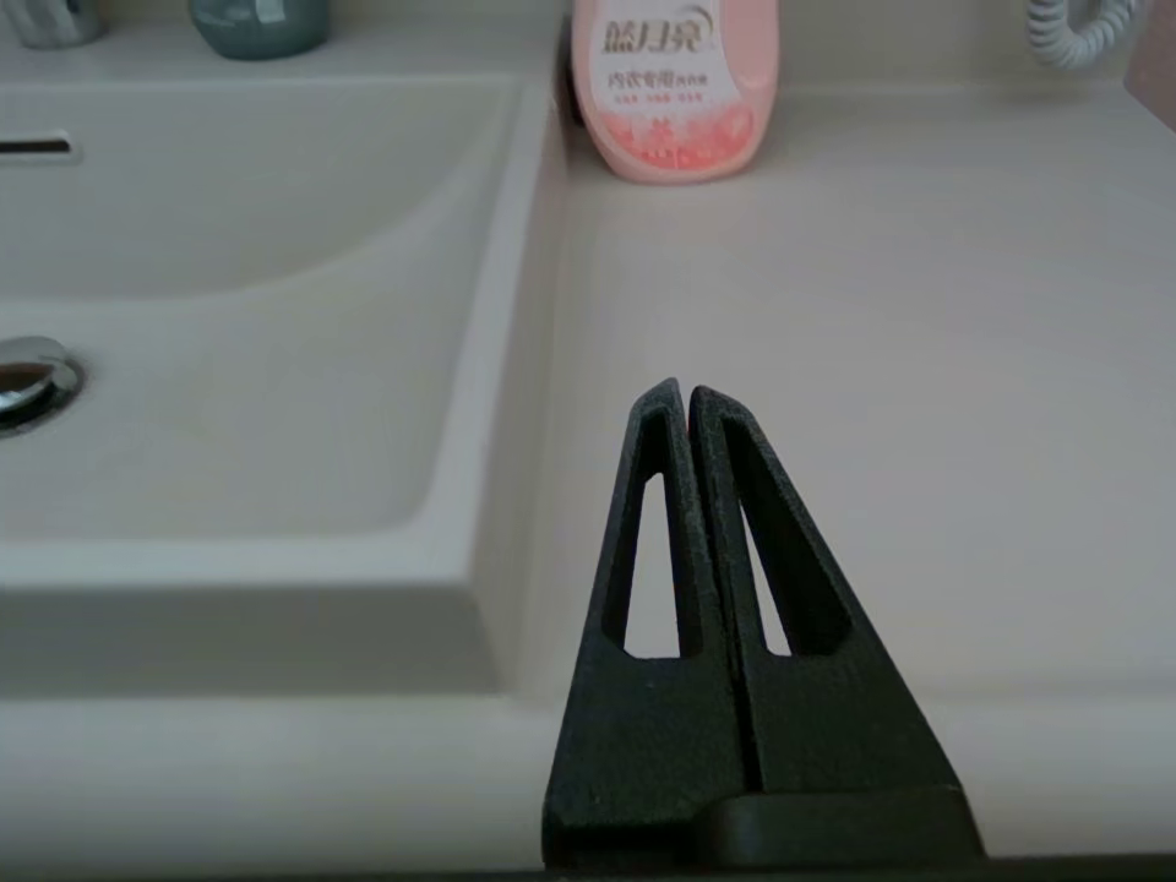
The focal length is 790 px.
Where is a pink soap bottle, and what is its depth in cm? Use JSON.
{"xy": [671, 88], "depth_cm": 39.9}
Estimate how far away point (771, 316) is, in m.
0.354
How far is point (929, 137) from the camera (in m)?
0.459
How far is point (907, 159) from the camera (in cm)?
44.3
